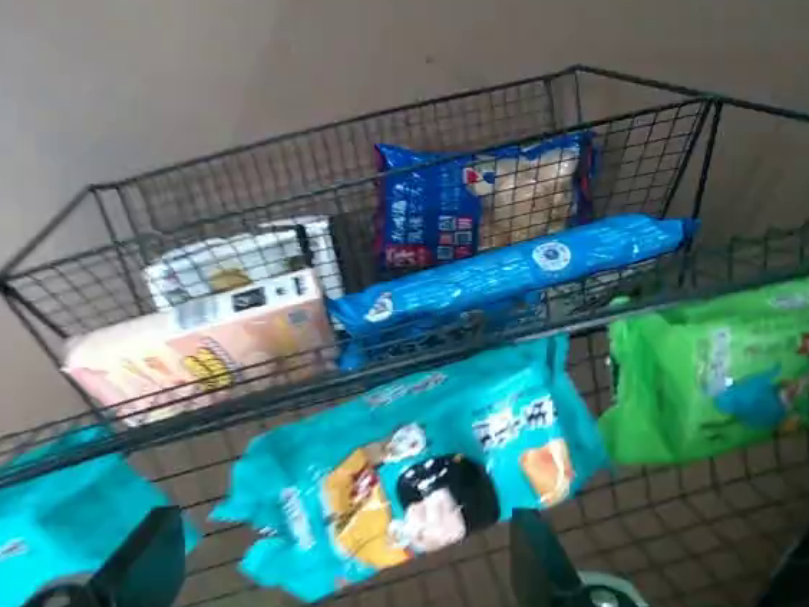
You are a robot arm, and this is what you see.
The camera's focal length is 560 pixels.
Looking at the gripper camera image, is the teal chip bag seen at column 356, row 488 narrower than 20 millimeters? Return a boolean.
False
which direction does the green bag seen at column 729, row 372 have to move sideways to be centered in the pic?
Left
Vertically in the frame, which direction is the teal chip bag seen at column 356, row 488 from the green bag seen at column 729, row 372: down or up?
Down
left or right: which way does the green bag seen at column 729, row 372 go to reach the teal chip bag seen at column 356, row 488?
Left
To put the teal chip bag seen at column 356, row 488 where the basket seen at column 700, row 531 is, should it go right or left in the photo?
Right
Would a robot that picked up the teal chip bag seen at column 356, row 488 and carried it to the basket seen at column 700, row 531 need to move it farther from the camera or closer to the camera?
Farther
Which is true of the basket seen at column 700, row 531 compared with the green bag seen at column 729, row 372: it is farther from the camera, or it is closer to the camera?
Farther
